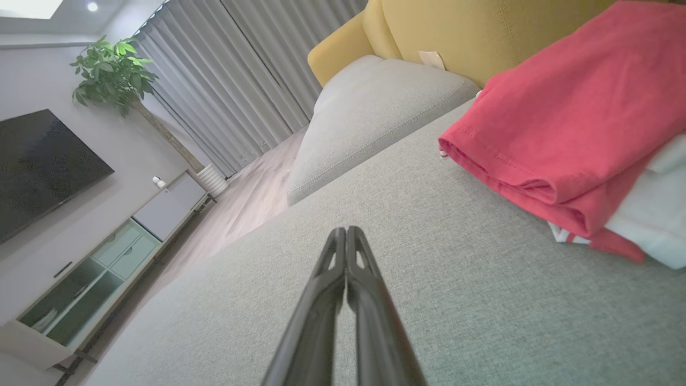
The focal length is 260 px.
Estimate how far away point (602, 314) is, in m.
0.127
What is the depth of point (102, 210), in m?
2.296
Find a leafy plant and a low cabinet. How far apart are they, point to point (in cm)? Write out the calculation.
Leafy plant: at (113, 75), depth ≈ 262.8 cm
Low cabinet: at (106, 251), depth ≈ 186.7 cm
Difference in the image plane ≈ 183.7 cm
Depth difference = 262.8 − 186.7 = 76.1 cm
Total distance = √(difference in the image plane² + depth difference²) = √(183.7² + 76.1²) = 198.8 cm
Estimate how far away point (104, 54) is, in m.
2.615
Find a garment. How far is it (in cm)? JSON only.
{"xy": [568, 106], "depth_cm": 16.9}
